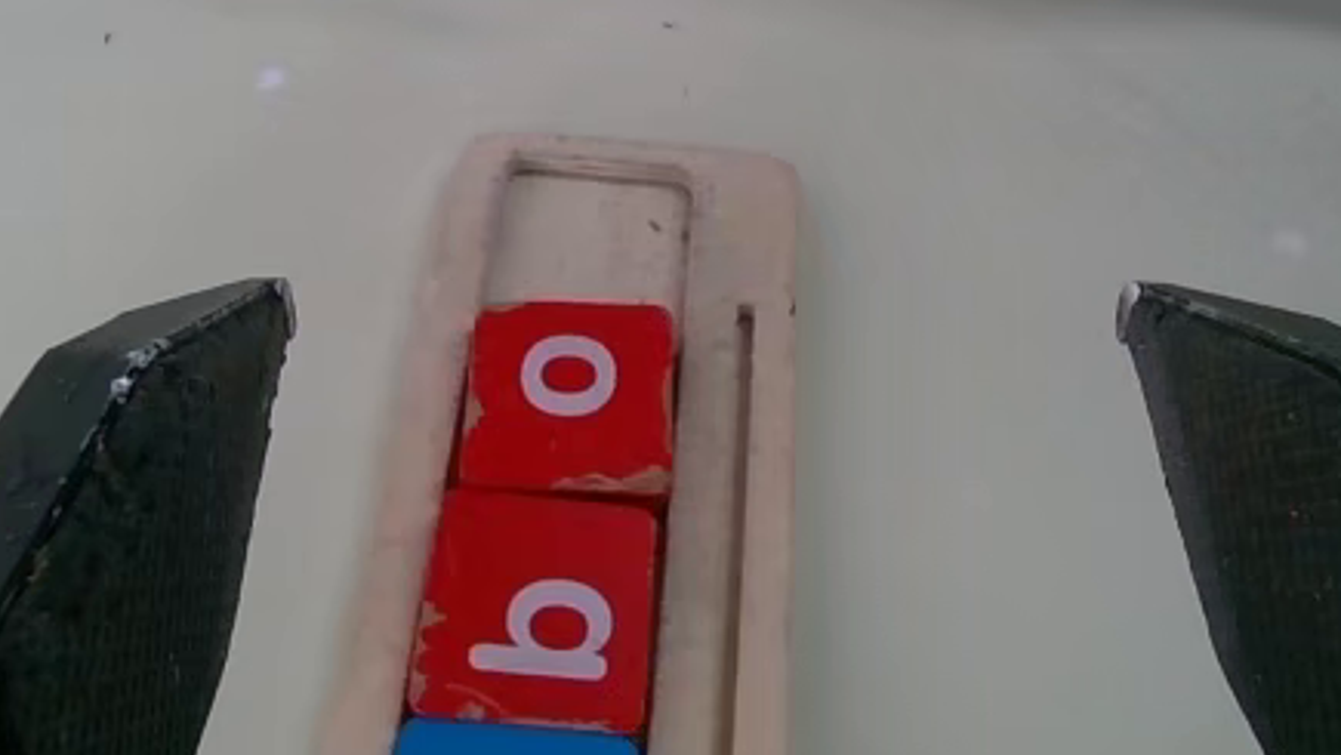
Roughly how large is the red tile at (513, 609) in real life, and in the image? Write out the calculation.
True size ≈ 3.1 cm
Edge pixels: (422, 601), (653, 622)
Size in the image = √((653 − 422)² + (622 − 601)²) = 232 px
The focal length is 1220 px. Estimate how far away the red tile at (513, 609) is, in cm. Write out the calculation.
Depth = focal length × true size / size in the image = 1220 × 3.1 / 232 = 16.3 cm
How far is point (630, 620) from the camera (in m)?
0.160
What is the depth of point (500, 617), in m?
0.160
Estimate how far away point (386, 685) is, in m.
0.160
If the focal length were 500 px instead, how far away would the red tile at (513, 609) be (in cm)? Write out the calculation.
Depth = focal length × true size / size in the image = 500 × 3.1 / 232 = 6.7 cm
